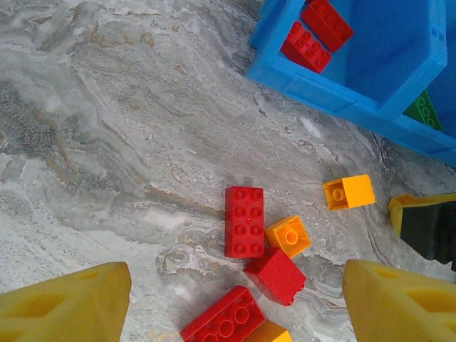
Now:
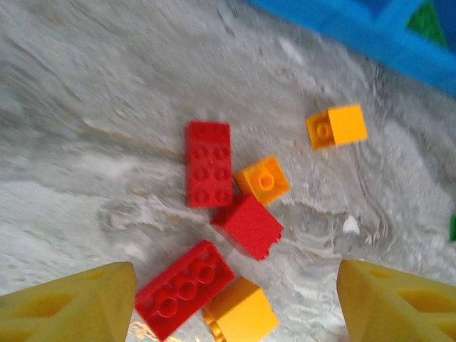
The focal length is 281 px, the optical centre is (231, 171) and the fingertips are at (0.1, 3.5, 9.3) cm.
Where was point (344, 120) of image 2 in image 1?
[355, 186]
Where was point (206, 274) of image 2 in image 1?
[241, 315]
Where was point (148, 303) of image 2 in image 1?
[193, 339]
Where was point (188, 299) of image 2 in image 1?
[226, 336]
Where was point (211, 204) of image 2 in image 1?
[247, 255]
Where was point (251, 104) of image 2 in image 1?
[278, 170]
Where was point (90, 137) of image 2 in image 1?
[153, 196]
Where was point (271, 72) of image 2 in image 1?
[295, 144]
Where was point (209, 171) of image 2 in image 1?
[246, 227]
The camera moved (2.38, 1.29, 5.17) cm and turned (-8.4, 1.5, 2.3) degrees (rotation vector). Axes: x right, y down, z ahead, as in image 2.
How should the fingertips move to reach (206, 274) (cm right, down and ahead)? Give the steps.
Match in image 1: (241, 315)
Lens distortion: small
With the camera's turn undone = (241, 315) rotated by (8.4, -1.5, -2.3) degrees = (238, 266)
Parallax in x = 238 - 206 = 32 px
Pixels from centre = 238 - 231 = 7 px
Depth = (focal length · move right - pixels from centre · move ahead) / parallax = (281 · 2.38 - 7 · 5.17) / 32 = (668.78 - 36.19) / 32 = 632.59 / 32 = 19.8 cm
Right of the camera = (x - centre x) · depth / focal length = (206 - 231) · 19.8 / 281 = -1.8 cm
Down from the camera = (y - centre y) · depth / focal length = (274 - 171) · 19.8 / 281 = 7.3 cm
From the fingertips = (right, down, depth) - fingertips = (-1.8, 7.3, 19.8) - (0.1, 3.5, 9.3) = (-1.9, 3.8, 10.5) cm
If I closed now, would that point be between the fingertips? no
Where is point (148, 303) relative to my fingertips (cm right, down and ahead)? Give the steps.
Match in image 1: (193, 339)
Lens distortion: small
With the camera's turn undone = (193, 339) rotated by (8.4, -1.5, -2.3) degrees = (194, 289)
Parallax in x = 194 - 148 = 46 px
Pixels from centre = 194 - 231 = -37 px
Depth = (focal length · move right - pixels from centre · move ahead) / parallax = (281 · 2.38 - (-37) · 5.17) / 46 = (668.78 - (-191.29)) / 46 = 860.07 / 46 = 18.7 cm
Right of the camera = (x - centre x) · depth / focal length = (148 - 231) · 18.7 / 281 = -5.5 cm
Down from the camera = (y - centre y) · depth / focal length = (303 - 171) · 18.7 / 281 = 8.8 cm
From the fingertips = (right, down, depth) - fingertips = (-5.5, 8.8, 18.7) - (0.1, 3.5, 9.3) = (-5.6, 5.3, 9.4) cm
If I closed now, would that point be between the fingertips? no
